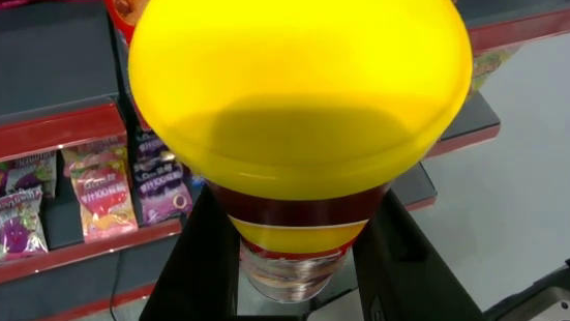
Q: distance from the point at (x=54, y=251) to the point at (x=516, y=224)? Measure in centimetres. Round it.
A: 143 centimetres or so.
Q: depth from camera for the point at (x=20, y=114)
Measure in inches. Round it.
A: 13 inches or so.
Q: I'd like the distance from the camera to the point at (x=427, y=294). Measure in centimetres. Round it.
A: Around 7 centimetres.
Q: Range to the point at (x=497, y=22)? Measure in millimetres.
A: 475 millimetres, roughly.
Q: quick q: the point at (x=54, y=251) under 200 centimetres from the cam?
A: yes
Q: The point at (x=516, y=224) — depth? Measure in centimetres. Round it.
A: It's roughly 125 centimetres from the lens.
